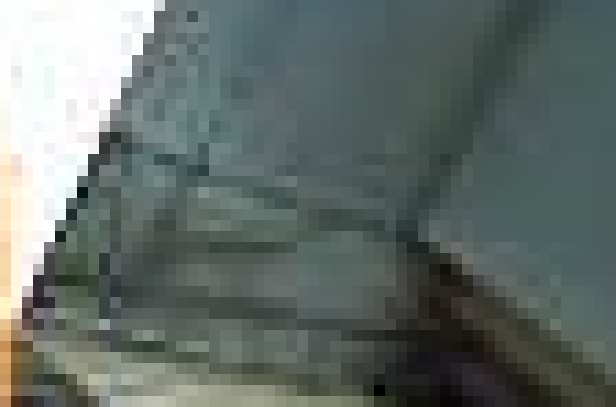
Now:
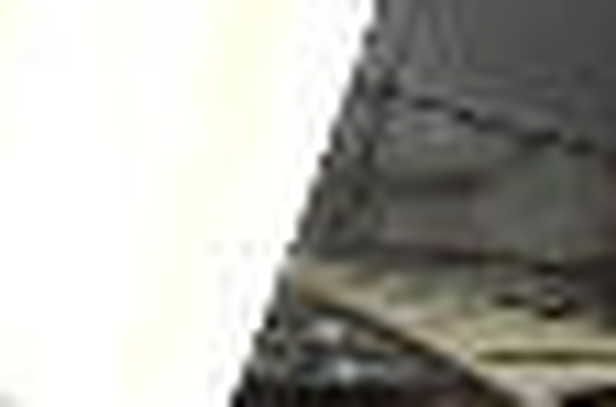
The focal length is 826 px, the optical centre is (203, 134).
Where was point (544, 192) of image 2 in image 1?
[332, 262]
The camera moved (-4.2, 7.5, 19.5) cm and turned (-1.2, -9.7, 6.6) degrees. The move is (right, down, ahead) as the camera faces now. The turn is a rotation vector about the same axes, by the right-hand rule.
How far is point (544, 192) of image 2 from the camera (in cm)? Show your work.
In image 1: (332, 262)
Lens distortion: too large to triangulate
Depth ≈ 142.1 cm
